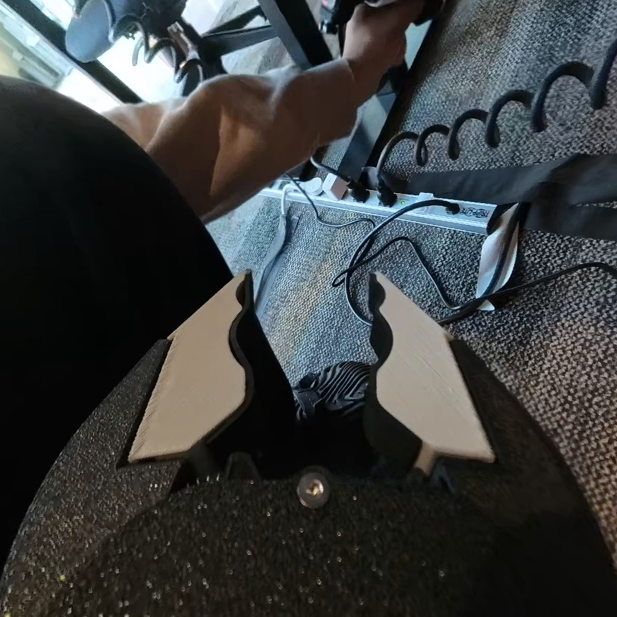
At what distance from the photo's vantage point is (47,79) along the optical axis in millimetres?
1908

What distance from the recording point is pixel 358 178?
0.617 metres

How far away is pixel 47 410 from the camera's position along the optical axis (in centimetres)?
15.3

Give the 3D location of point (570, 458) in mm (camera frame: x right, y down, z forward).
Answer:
(303, 172, 330)

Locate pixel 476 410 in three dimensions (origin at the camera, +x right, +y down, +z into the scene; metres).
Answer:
(0.041, 0.025, 0.070)

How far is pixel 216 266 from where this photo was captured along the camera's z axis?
22.5 centimetres

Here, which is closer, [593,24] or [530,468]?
[530,468]

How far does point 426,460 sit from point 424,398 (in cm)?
1.5

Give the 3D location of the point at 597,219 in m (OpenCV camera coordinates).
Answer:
(0.395, -0.122, 0.386)

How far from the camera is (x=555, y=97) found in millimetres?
472

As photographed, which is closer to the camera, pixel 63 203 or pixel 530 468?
pixel 530 468

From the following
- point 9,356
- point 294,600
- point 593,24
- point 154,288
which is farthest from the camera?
point 593,24

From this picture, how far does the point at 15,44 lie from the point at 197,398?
2960 mm

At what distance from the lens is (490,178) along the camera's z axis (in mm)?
487

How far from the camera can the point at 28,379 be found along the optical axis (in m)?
0.148

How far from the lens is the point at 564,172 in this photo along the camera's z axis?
16.26 inches

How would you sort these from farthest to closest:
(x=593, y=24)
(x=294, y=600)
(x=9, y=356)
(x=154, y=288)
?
(x=593, y=24), (x=154, y=288), (x=9, y=356), (x=294, y=600)

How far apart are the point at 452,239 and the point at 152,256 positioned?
18.63 inches

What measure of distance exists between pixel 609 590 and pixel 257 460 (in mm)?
291

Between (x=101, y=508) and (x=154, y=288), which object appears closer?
(x=101, y=508)

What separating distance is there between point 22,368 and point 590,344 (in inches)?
20.93

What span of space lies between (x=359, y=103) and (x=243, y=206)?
61.2cm

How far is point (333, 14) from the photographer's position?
0.303 meters
